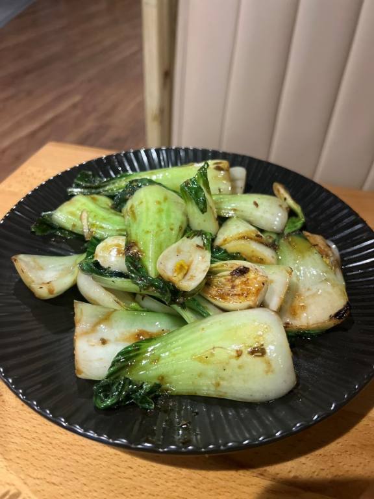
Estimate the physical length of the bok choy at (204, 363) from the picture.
110mm

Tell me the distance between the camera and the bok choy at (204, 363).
349mm

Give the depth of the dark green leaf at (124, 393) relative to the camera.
347mm

